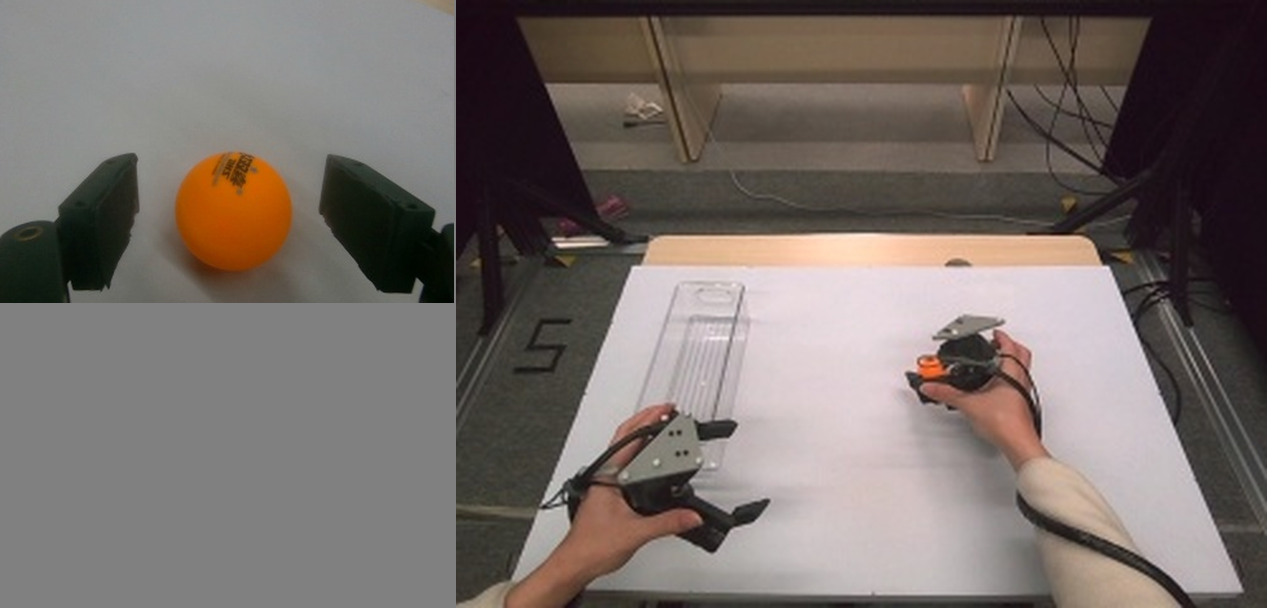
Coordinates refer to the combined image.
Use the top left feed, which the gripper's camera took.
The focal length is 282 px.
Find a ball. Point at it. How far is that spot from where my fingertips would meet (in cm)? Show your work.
Where the fingertips would meet: pixel (226, 174), depth ≈ 11.2 cm
Ball: pixel (234, 209), depth ≈ 8.4 cm
Forward = object depth - fingertip depth = 8.4 - 11.2 = -2.8 cm
Right of the fingertips ≈ 0.0 cm
Down from the fingertips ≈ 0.8 cm
Distance = √(forward² + right² + down²) = √((-2.8)² + 0.0² + 0.8²) = 2.9 cm
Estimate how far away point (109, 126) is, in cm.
14.1
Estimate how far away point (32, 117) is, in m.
0.143
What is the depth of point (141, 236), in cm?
11.6
